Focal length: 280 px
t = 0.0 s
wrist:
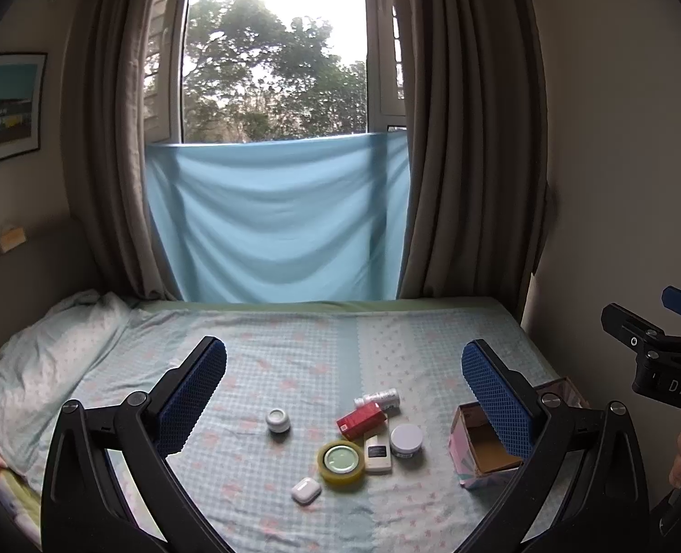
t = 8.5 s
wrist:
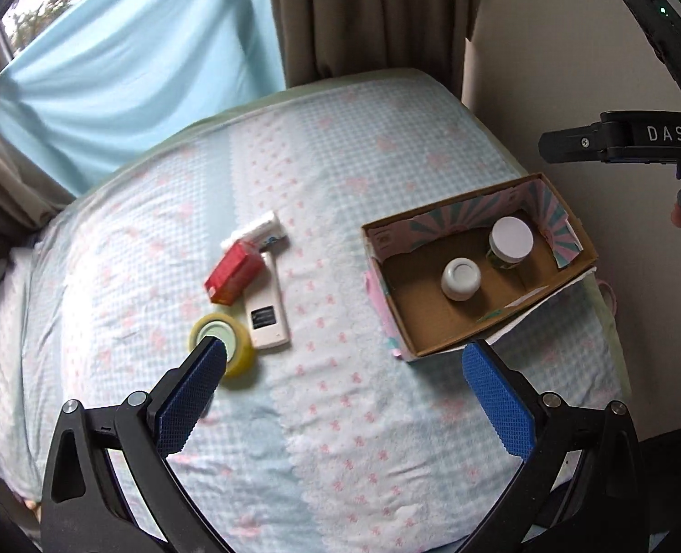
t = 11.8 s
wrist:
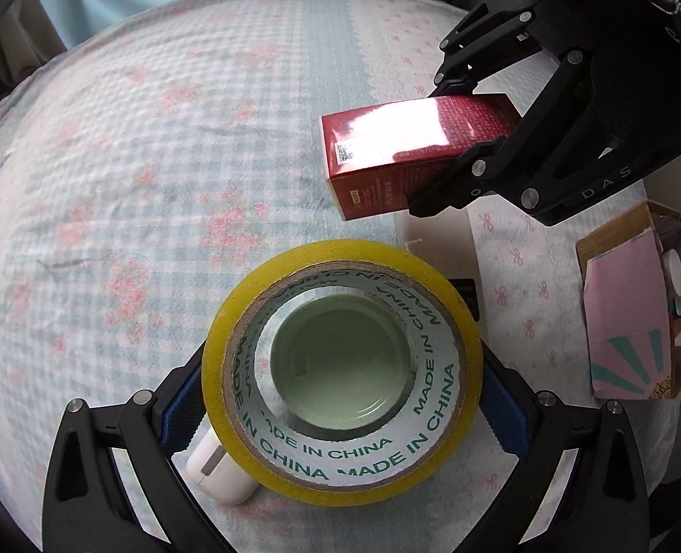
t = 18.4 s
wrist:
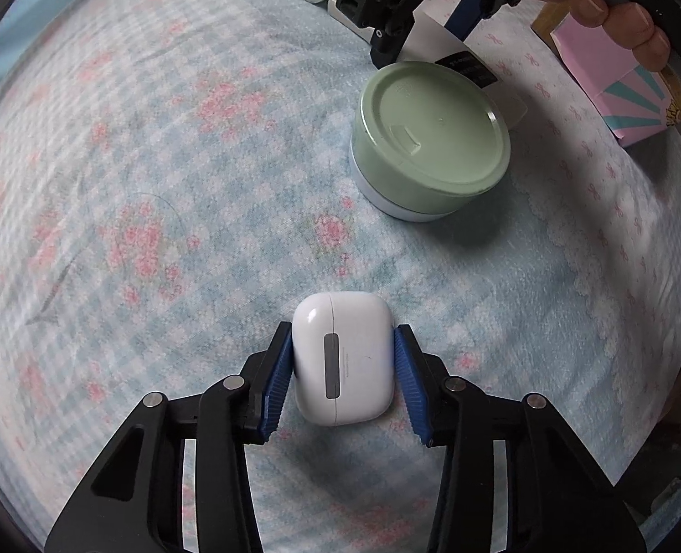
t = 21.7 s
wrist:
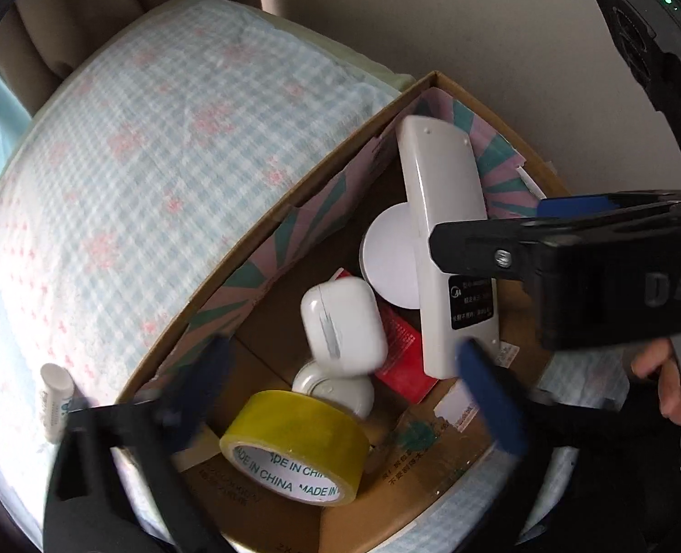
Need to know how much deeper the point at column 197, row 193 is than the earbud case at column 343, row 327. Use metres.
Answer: 0.059 m.
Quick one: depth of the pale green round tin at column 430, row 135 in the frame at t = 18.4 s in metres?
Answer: 0.094 m.
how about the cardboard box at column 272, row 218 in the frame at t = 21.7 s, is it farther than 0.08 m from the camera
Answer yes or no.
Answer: Yes.
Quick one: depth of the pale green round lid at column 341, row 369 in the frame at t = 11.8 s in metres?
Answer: 0.130 m.
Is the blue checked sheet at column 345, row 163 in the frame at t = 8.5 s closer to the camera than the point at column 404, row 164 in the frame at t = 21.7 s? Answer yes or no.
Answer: No.
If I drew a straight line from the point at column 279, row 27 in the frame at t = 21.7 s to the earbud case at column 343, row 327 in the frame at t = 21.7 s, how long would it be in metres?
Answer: 0.358 m.
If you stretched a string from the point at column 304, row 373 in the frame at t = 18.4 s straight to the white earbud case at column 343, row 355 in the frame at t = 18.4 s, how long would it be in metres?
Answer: 0.017 m.
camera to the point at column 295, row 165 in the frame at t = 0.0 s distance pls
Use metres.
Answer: 1.067 m.
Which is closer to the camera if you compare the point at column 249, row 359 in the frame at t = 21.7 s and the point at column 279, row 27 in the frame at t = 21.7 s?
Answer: The point at column 249, row 359 in the frame at t = 21.7 s.
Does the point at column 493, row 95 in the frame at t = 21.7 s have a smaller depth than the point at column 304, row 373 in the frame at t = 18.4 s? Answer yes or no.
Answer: No.
